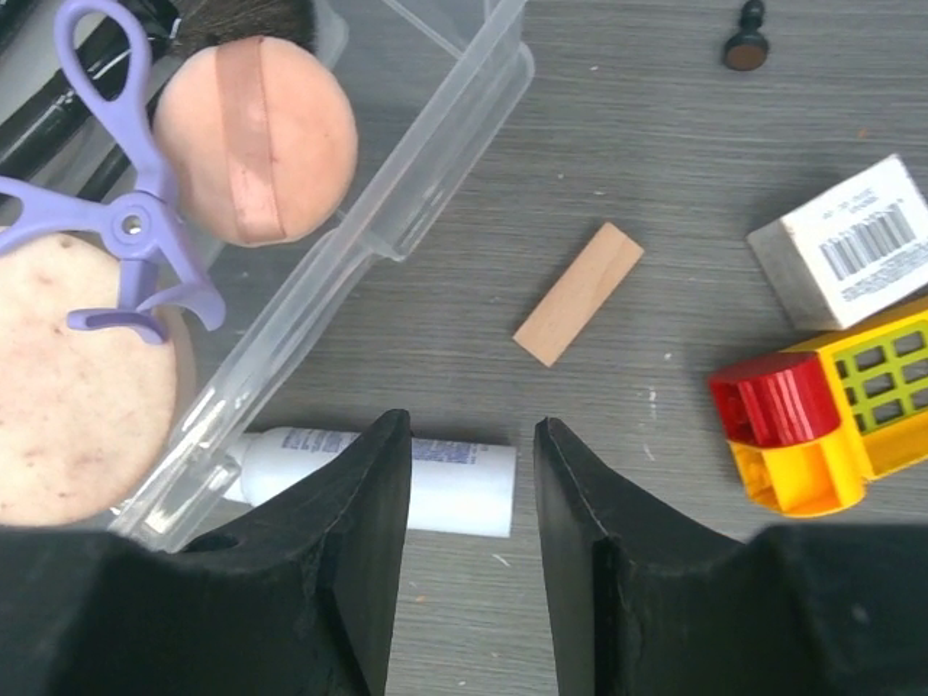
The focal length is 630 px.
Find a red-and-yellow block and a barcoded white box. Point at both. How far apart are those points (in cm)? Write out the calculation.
Red-and-yellow block: pixel (889, 413), depth ~ 31.5 cm
Barcoded white box: pixel (854, 250), depth ~ 27.0 cm
Offset across the image ~ 8.8 cm
Depth offset = 31.5 - 27.0 = 4.5 cm
Distance = sqrt(offset across the image**2 + depth offset**2) = sqrt(8.8**2 + 4.5**2) = 9.9 cm
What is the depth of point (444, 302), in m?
0.328
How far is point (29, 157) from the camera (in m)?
0.182
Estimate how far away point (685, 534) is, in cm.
7.8
